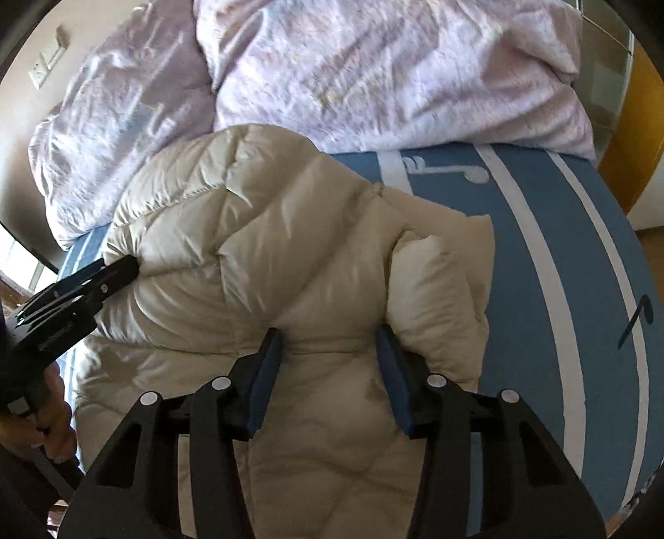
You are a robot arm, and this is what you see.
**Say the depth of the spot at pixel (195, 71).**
I'd estimate 0.248 m.

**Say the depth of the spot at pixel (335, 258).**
I'd estimate 0.106 m.

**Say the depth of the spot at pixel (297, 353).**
I'd estimate 0.109 m.

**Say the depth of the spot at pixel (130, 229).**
I'd estimate 0.128 m.

